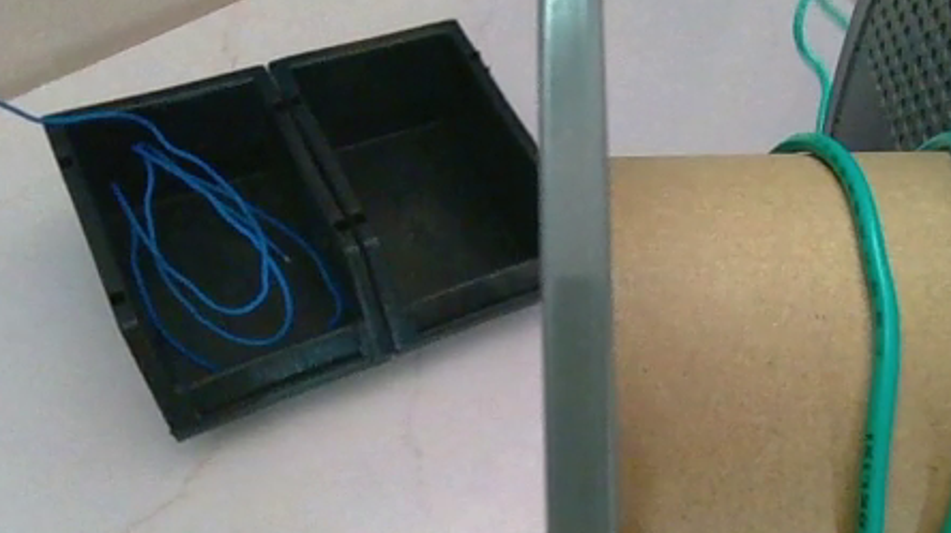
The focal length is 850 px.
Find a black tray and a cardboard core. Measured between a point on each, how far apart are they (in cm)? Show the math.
Black tray: at (427, 198), depth ≈ 54.8 cm
Cardboard core: at (748, 412), depth ≈ 10.5 cm
Offset across the image ≈ 17.4 cm
Depth offset = 54.8 − 10.5 = 44.3 cm
Straight-line distance = √(offset across the image² + depth offset²) = √(17.4² + 44.3²) = 47.6 cm
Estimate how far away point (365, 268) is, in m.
0.443
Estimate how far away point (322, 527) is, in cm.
44.7
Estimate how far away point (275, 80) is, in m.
0.475
